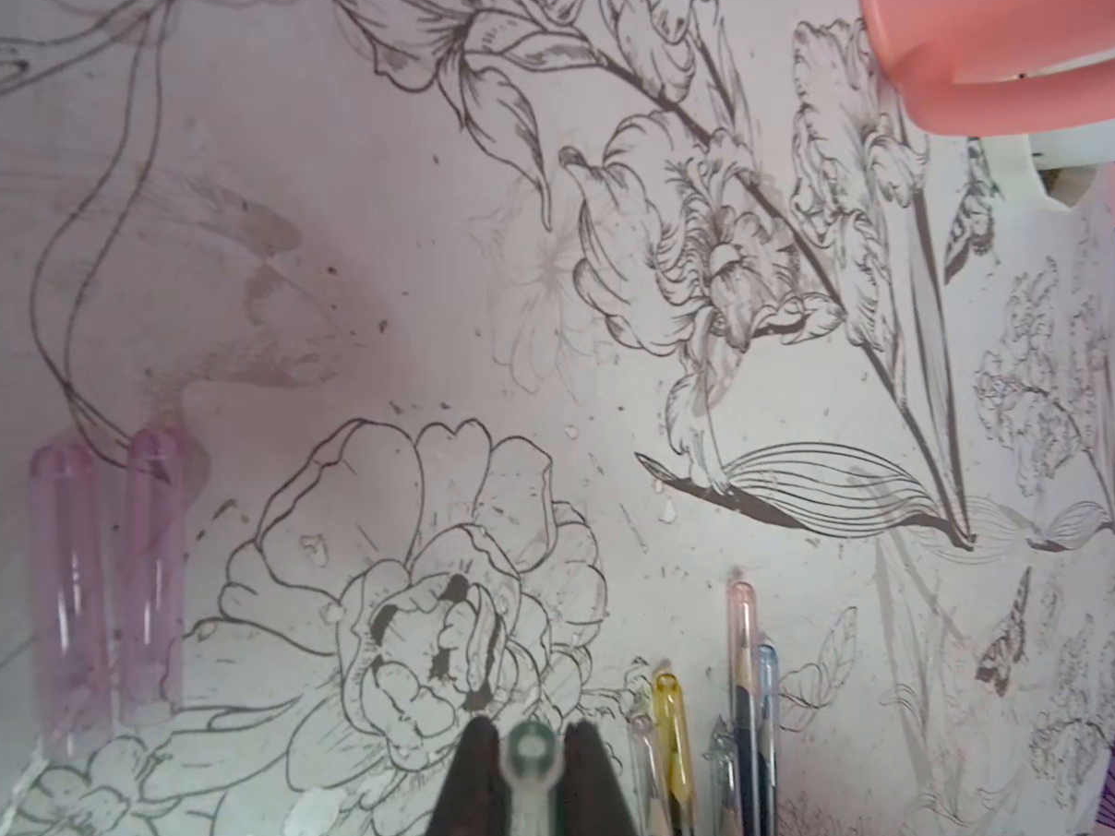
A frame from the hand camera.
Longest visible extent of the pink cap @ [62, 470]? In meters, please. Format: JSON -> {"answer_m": 0.053}
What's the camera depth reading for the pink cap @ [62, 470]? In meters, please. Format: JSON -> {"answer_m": 0.102}
